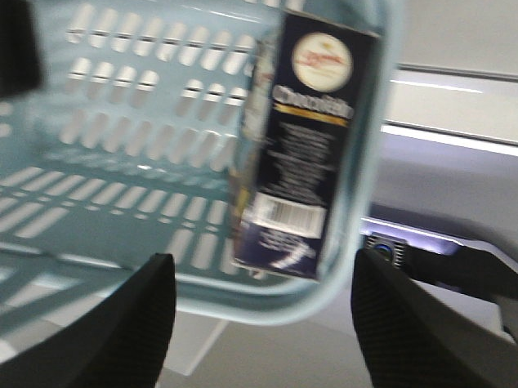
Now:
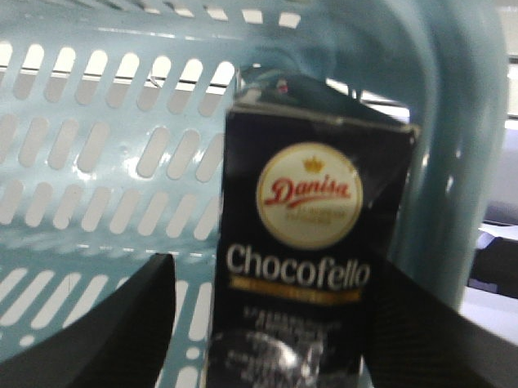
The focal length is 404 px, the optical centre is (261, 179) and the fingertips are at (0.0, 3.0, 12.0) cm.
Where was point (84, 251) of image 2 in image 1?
[144, 174]
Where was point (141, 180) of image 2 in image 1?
[178, 118]
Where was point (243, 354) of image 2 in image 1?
[277, 151]
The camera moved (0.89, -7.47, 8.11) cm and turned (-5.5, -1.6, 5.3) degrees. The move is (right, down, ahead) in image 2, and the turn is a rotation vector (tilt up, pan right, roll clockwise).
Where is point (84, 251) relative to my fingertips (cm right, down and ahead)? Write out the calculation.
Same point in image 1: (144, 174)
Lens distortion: small
Corrected for the turn = (144, 174) rotated by (5.5, 1.6, -5.3) degrees = (154, 146)
Parallax in y = 146 - 251 = -105 px
Pixels from centre = 146 - 179 = -33 px
Depth = (focal length × move down - pixels from centre × move ahead) / parallax = (404 × (-7.47) - (-33) × 8.11) / (-105) = (-3017.88 - (-267.63)) / (-105) = -2750.25 / (-105) = 26.2 cm
Right of the camera = (x - centre x) × depth / focal length = (84 - 261) × 26.2 / 404 = -11.5 cm
Down from the camera = (y - centre y) × depth / focal length = (251 - 179) × 26.2 / 404 = 4.7 cm
Offset = (right, down, depth) - fingertips = (-11.5, 4.7, 26.2) - (0.0, 3.0, 12.0) = (-11.5, 1.7, 14.2) cm
Between the fingers? no
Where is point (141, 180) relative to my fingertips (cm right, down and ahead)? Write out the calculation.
Same point in image 1: (178, 118)
Lens distortion: small
Corrected for the turn = (178, 118) rotated by (5.5, 1.6, -5.3) degrees = (181, 86)
Parallax in y = 86 - 180 = -94 px
Pixels from centre = 86 - 179 = -93 px
Depth = (focal length × move down - pixels from centre × move ahead) / parallax = (404 × (-7.47) - (-93) × 8.11) / (-94) = (-3017.88 - (-754.23)) / (-94) = -2263.65 / (-94) = 24.1 cm
Right of the camera = (x - centre x) × depth / focal length = (141 - 261) × 24.1 / 404 = -7.2 cm
Down from the camera = (y - centre y) × depth / focal length = (180 - 179) × 24.1 / 404 = 0.1 cm
Offset = (right, down, depth) - fingertips = (-7.2, 0.1, 24.1) - (0.0, 3.0, 12.0) = (-7.2, -2.9, 12.1) cm
Between the fingers? no
